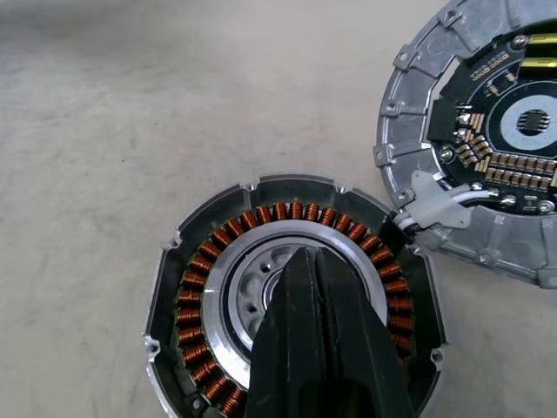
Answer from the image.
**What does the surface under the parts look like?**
Pale grey with faint, uneven mottling

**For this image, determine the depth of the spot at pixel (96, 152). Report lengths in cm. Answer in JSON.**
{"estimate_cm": 16.0}

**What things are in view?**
Two opened motor parts, one with a circuit board, and black gripper fingers

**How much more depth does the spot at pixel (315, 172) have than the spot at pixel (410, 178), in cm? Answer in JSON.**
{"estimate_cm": 4.2}

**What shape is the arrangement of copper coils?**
The copper coils are arranged in a circular ring.

